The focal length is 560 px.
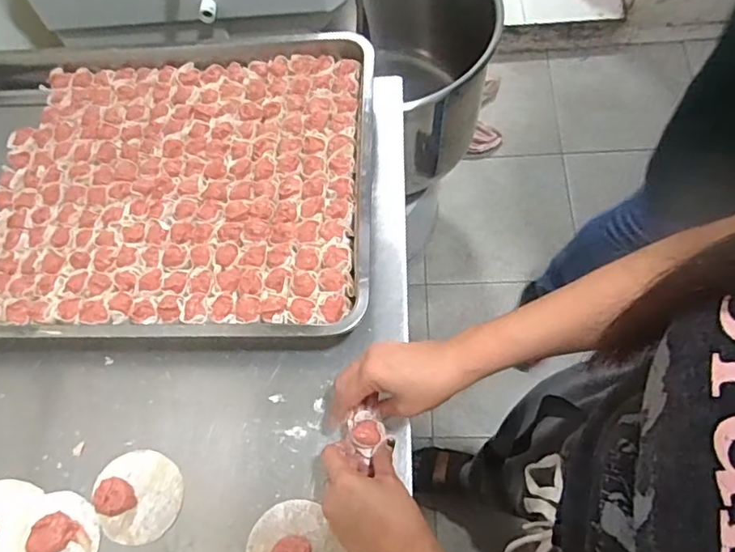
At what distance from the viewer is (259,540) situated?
48.7cm

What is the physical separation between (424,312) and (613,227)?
1.653 ft

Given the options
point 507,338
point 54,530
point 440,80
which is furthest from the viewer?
point 440,80

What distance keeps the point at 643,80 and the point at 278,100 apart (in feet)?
4.65

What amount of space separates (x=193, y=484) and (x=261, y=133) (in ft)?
1.29

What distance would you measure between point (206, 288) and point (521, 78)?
1444mm

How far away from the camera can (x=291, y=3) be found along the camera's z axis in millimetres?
850

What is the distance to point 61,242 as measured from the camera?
611 millimetres

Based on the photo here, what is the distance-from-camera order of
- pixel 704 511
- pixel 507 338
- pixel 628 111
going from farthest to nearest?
pixel 628 111 > pixel 507 338 > pixel 704 511

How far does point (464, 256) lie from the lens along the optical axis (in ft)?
4.96

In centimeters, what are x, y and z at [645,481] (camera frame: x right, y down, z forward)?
(11.2, 8.3, 22.7)

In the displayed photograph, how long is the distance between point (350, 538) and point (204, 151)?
45.3cm

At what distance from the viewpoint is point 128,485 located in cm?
50.7

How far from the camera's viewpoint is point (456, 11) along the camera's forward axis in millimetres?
1260

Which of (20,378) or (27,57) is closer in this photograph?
(20,378)

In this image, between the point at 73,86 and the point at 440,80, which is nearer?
the point at 73,86

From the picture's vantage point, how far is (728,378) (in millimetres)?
204

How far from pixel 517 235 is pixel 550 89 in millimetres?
499

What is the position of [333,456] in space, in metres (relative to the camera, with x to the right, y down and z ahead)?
(-0.029, 0.151, 0.461)

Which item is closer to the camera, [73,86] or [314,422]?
[314,422]

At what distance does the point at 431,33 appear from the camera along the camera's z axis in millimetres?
1313

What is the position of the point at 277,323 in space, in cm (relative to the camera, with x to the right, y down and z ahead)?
(-8.9, 4.7, 54.6)

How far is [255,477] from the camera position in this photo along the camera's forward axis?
512mm
